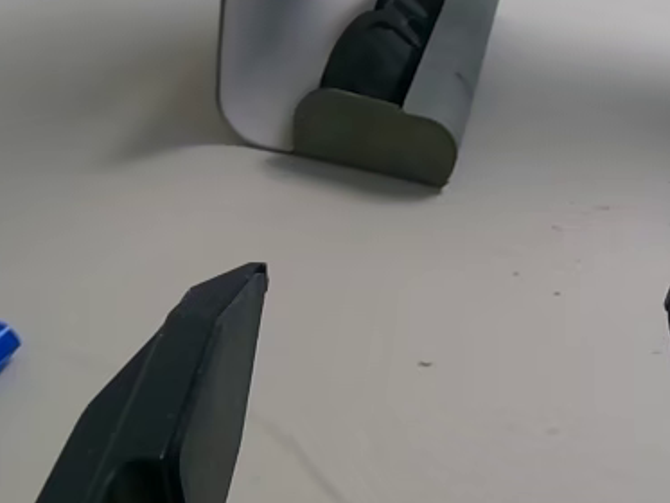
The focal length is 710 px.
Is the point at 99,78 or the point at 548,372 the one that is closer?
the point at 548,372

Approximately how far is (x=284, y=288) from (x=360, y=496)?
72 millimetres

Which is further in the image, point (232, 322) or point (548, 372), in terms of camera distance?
point (548, 372)

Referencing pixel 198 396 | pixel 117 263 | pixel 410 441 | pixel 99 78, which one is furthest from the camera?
pixel 99 78

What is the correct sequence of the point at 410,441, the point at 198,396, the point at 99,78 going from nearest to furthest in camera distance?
the point at 198,396 → the point at 410,441 → the point at 99,78

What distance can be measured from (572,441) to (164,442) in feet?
0.469

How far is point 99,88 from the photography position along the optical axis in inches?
11.53

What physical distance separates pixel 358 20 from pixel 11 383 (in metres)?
0.193

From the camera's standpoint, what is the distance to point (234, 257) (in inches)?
9.15

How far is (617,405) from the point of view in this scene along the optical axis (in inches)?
7.86

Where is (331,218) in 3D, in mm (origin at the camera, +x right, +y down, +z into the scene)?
(-1, -12, 249)

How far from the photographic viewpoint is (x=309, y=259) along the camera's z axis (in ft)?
0.767

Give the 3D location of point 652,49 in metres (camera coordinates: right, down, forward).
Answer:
(0.165, -0.105, 0.355)

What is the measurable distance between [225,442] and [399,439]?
0.096m

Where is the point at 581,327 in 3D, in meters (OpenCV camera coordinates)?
(0.078, 0.024, 0.219)

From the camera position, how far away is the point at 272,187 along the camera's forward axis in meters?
0.258

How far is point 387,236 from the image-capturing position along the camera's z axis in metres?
0.244

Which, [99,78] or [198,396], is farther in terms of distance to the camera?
[99,78]

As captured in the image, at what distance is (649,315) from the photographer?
0.738 ft

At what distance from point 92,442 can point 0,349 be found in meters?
0.127

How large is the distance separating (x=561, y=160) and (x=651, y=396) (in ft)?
0.370

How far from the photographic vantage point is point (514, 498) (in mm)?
178

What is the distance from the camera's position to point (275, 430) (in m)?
0.189
